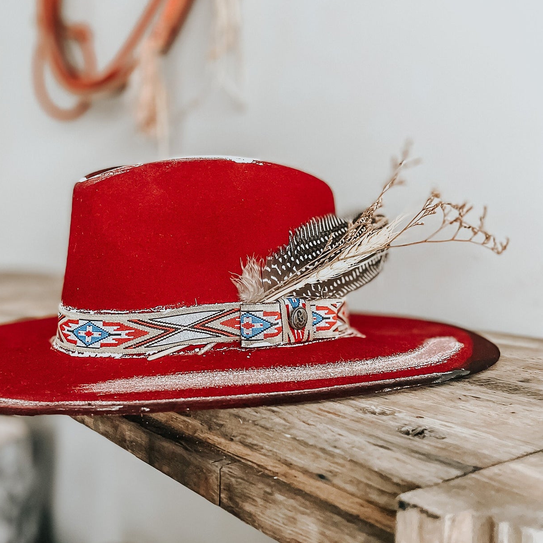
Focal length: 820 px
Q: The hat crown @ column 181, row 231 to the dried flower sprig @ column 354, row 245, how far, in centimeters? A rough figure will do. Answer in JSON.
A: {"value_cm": 11}
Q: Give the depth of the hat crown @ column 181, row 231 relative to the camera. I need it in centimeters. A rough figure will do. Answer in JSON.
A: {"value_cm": 53}
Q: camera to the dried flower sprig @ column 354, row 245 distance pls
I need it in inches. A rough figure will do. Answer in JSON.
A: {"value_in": 21}
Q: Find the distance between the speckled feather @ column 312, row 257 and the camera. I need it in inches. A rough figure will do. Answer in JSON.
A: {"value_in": 21}
